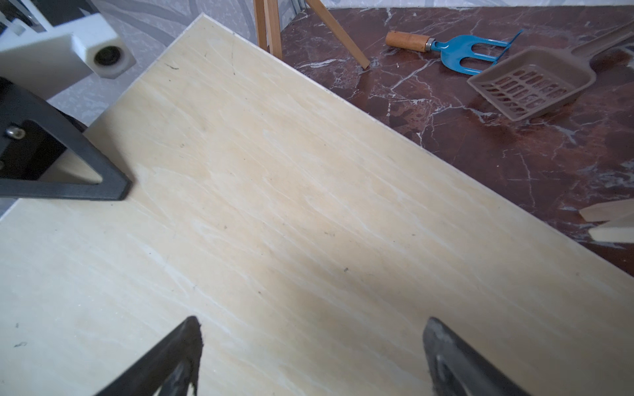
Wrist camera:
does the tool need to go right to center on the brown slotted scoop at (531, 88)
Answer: Yes.
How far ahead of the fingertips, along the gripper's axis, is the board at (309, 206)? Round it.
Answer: Counting only the direction the gripper points, the board at (309, 206) is ahead of the jaw tips by 8 centimetres.
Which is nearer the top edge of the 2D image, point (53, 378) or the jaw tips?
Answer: The jaw tips are nearer the top of the 2D image than point (53, 378).
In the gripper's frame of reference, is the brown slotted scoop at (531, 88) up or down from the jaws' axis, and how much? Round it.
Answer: For the arm to point straight at the brown slotted scoop at (531, 88), its up/down shift in the gripper's own frame is 8 centimetres up.
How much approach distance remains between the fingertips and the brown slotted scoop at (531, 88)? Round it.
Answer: Moving straight along its axis, the tool tip reaches the level of the brown slotted scoop at (531, 88) after 26 centimetres.
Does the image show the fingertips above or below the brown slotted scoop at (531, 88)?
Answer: The fingertips appear below the brown slotted scoop at (531, 88) in the image.
